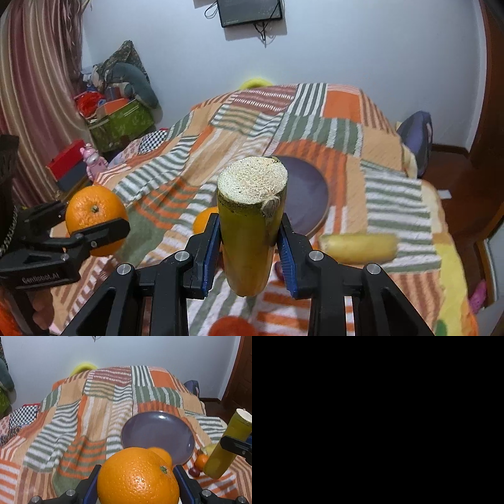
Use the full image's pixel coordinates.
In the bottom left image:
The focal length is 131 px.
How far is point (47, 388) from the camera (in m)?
1.065
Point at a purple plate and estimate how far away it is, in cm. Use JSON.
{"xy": [156, 432], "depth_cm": 35.3}
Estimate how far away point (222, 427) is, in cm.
42.6
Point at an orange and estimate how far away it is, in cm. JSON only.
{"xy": [138, 489], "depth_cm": 7.2}
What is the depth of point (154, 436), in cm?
34.3
